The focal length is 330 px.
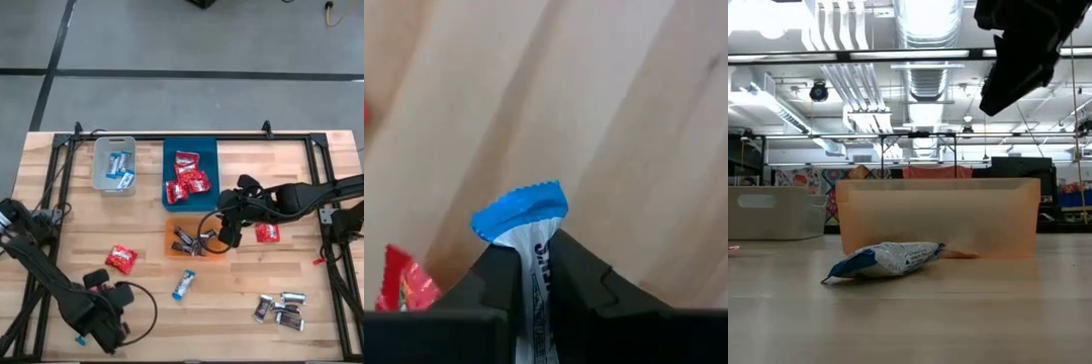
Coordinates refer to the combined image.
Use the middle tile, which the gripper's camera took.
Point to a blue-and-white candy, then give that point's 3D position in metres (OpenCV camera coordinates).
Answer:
[521,218], at (-0.008, 0.011, 0.095)

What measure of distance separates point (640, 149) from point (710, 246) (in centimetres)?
5.2

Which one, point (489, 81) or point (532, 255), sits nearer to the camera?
point (532, 255)

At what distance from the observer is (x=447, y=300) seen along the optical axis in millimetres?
59

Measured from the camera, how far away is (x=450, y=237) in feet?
0.48

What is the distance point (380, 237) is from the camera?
143 millimetres

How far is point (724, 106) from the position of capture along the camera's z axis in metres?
0.14

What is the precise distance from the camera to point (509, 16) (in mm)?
137

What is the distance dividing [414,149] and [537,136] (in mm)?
55

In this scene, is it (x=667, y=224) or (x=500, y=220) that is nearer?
(x=500, y=220)

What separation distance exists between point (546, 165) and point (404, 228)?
0.07 meters

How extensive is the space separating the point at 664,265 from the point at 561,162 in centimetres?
6.4

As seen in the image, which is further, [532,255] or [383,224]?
[383,224]

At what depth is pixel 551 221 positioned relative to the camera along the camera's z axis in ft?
0.32

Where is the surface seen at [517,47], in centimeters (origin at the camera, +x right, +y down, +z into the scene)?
(-1.3, -5.7, 13.9)

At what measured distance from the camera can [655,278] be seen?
15.1 centimetres

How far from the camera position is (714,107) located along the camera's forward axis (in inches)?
5.71

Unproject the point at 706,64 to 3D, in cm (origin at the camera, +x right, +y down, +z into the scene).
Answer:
(6.4, -4.8, 14.3)
